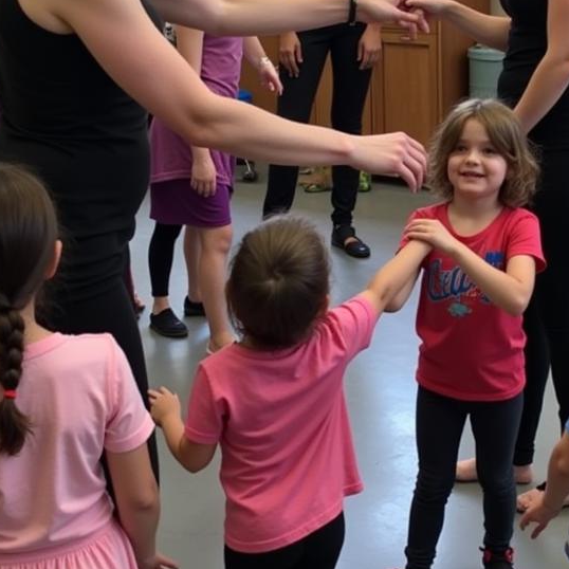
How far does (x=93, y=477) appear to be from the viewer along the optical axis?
1.55 m

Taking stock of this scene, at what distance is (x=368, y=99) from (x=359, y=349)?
3947 mm

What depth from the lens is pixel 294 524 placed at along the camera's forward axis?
1.73 m

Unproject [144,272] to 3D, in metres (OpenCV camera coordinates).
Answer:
(-0.53, -0.05, 4.54)

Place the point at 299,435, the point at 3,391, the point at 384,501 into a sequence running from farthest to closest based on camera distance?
1. the point at 384,501
2. the point at 299,435
3. the point at 3,391

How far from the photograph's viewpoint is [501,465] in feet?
7.46

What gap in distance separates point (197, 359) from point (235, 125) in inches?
80.1

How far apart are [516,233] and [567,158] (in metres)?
0.38

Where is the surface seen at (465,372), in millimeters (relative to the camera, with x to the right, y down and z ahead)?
(341, 166, 2189)

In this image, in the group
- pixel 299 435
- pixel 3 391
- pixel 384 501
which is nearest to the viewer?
pixel 3 391

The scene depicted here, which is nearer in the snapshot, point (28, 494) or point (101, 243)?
point (28, 494)

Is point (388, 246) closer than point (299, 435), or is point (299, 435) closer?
point (299, 435)

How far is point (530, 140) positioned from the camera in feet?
7.93

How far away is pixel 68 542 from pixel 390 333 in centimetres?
234

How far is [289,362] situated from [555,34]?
103 centimetres

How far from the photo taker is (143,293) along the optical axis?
4.30 meters

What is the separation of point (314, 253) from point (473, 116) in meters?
0.66

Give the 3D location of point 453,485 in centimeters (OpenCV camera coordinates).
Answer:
(37, 44, 254)

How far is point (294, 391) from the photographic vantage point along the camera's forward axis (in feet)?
5.46

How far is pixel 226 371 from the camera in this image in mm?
1663

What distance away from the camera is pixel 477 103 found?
2.17m

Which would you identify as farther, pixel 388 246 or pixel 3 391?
pixel 388 246

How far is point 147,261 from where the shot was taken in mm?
4528
